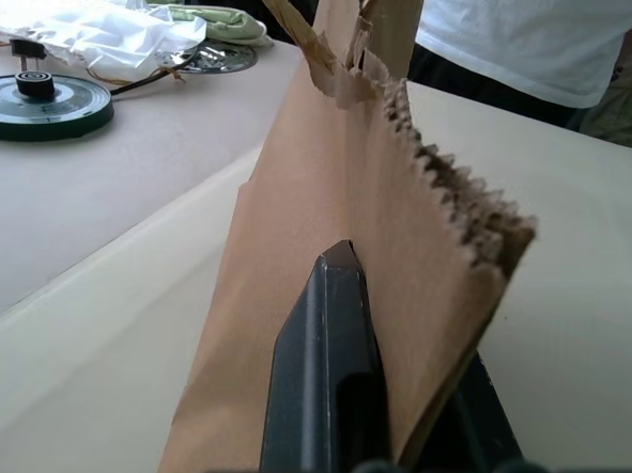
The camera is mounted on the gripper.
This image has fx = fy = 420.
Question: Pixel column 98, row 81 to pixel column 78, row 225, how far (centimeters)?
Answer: 24.7 centimetres

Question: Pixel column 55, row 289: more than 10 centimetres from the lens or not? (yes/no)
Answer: yes

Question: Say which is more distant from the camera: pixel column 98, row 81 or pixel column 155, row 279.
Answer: pixel column 98, row 81

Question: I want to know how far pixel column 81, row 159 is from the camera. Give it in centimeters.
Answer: 30.4 centimetres

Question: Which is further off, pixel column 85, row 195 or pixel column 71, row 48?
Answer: pixel column 71, row 48

